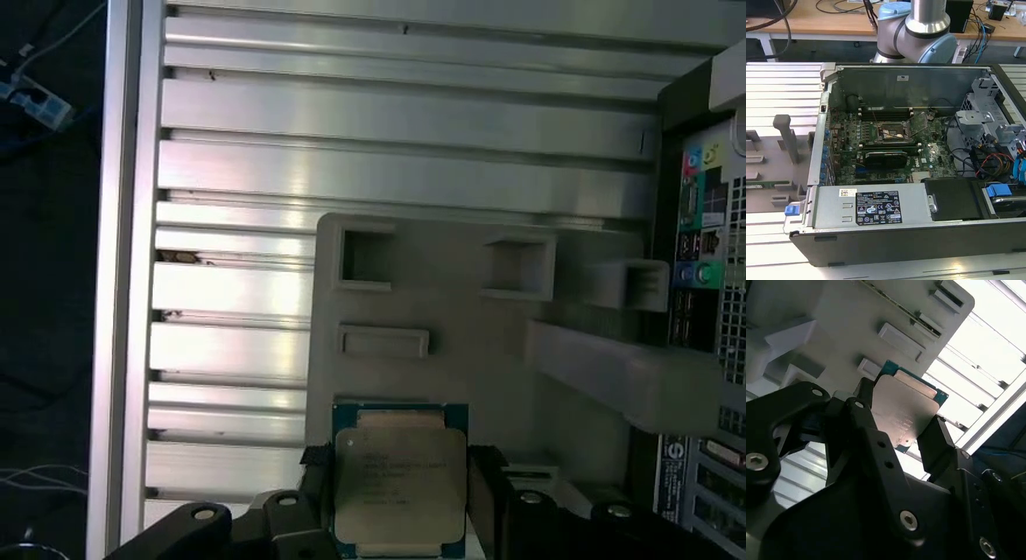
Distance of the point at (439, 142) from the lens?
Roughly 30.4cm from the viewpoint.
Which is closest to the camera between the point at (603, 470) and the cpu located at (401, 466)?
It's the cpu located at (401, 466).
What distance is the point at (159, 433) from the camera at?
It's about 30.8cm away.
